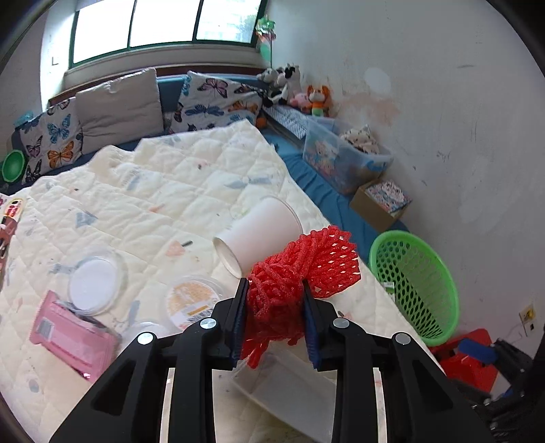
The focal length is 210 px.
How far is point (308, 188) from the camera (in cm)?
94.1
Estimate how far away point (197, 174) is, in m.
0.354
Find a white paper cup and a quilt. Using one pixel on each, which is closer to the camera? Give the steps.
White paper cup: pixel (258, 232), depth ≈ 21.5 cm
Quilt: pixel (153, 204), depth ≈ 28.7 cm
Depths: 21.5 < 28.7
Closer: white paper cup
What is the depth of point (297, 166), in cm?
107.1
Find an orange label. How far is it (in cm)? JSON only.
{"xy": [193, 300], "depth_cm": 17.8}
